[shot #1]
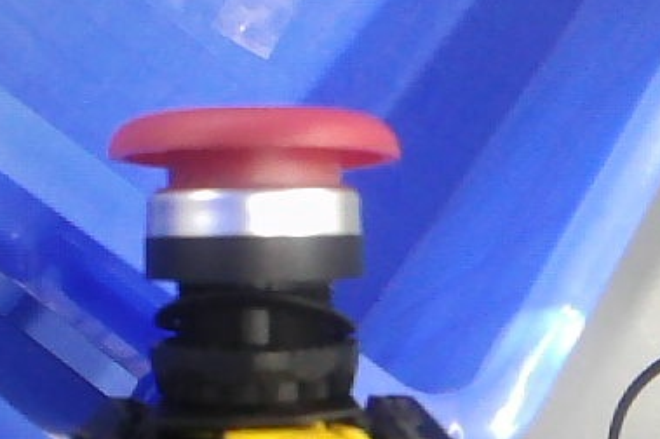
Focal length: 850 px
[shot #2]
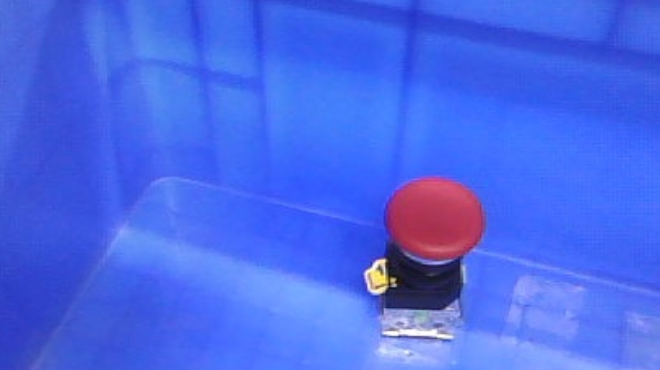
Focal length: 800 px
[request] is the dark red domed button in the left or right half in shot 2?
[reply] right
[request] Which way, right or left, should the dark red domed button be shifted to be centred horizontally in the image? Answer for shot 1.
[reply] right
